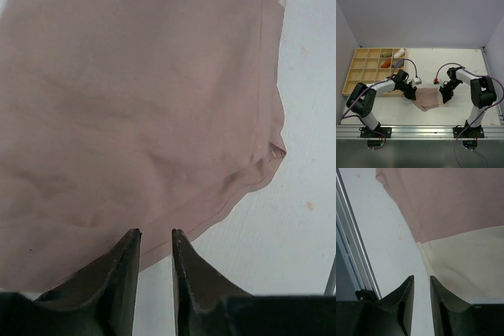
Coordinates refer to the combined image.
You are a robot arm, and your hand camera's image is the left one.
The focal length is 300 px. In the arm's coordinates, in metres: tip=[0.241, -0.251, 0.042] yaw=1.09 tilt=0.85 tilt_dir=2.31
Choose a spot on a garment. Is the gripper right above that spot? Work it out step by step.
Garment: at (130, 114)
Where the gripper would land: (139, 223)
Offset right in the picture ≈ -0.006 m
Offset up in the picture ≈ 0.063 m
Picture right, in the arm's axes = (cos(yaw), sin(yaw)) = (cos(1.09), sin(1.09)) = (0.462, 0.887)
Picture up, in the arm's axes = (-sin(yaw), cos(yaw)) = (-0.887, 0.462)
Move = offset right × picture right + offset up × picture up = -0.006 × (0.462, 0.887) + 0.063 × (-0.887, 0.462) = (-0.059, 0.024) m
New position = tip + move = (0.241, -0.251) + (-0.059, 0.024) = (0.182, -0.227) m
Length of the move = √((-0.059)² + 0.024²) = 0.064 m
Lined up (within 0.02 m)? 0.064 ≥ 0.02, so no
